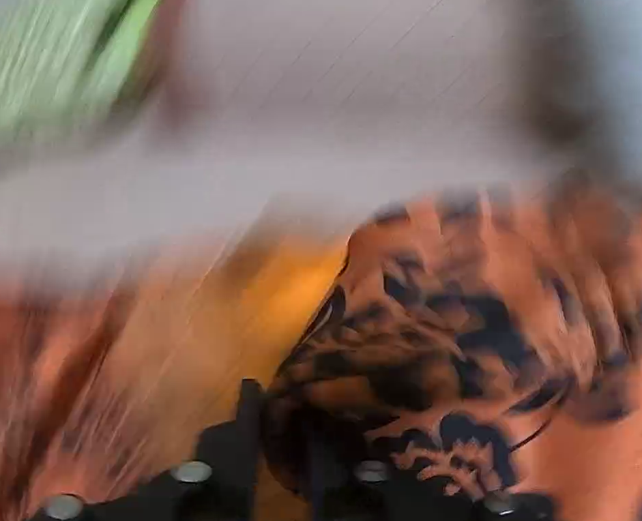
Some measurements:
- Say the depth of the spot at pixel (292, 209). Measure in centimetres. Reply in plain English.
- The spot at pixel (292, 209) appears at a camera distance of 26.5 centimetres.
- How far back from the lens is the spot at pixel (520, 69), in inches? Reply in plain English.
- In this image, the depth of the spot at pixel (520, 69) is roughly 12.5 inches.
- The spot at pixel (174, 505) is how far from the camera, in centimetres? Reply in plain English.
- From the lens, the spot at pixel (174, 505) is about 6.5 centimetres away.
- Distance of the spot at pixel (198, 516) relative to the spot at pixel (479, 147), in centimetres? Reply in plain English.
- Between the spot at pixel (479, 147) and the spot at pixel (198, 516), the distance is 30.8 centimetres.
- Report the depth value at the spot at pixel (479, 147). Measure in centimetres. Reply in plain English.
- The distance from the camera to the spot at pixel (479, 147) is 30.2 centimetres.
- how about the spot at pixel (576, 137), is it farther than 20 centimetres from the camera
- yes
